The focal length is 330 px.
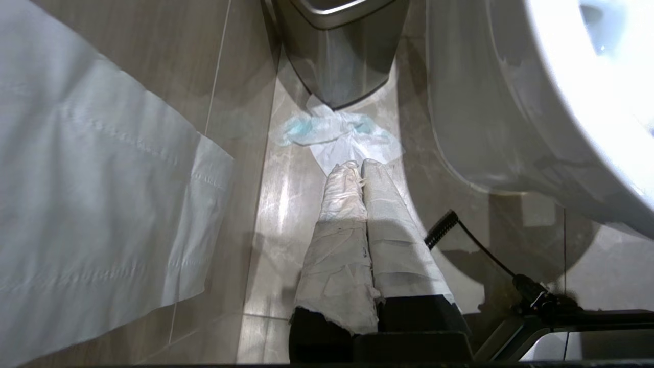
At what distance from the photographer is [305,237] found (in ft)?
2.182

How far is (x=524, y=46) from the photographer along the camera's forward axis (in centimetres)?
28.4

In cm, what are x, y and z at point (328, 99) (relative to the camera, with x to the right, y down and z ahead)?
(0.3, -18.3, 66.0)

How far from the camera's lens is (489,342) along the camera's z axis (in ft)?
1.479

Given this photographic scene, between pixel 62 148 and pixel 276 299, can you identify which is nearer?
pixel 62 148

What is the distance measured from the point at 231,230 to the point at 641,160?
51.0 cm

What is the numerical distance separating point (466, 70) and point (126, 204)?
54.4 centimetres

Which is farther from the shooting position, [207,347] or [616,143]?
[207,347]

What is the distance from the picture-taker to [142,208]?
149 millimetres

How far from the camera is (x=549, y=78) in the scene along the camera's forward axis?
0.262 meters

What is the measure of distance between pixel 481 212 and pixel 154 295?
0.634 meters

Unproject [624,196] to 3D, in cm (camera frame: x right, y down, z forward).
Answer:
(22.5, 0.5, 24.4)

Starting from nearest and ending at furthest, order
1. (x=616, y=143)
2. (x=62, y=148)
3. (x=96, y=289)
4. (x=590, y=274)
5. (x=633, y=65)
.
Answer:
(x=62, y=148) < (x=96, y=289) < (x=616, y=143) < (x=633, y=65) < (x=590, y=274)

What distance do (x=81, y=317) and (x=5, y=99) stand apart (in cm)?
8.2

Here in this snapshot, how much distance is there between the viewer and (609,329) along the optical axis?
0.392 metres

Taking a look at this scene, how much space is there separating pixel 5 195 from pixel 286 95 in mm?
664

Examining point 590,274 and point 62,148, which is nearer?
point 62,148

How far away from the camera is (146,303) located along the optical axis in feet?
0.562

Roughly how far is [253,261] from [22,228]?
0.584 meters

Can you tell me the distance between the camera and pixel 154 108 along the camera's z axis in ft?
0.492

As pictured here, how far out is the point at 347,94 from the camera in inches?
25.69

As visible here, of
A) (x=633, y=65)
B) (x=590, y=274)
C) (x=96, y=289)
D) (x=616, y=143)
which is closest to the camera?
(x=96, y=289)

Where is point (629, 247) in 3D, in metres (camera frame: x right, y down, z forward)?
(0.599, 0.113, 0.639)
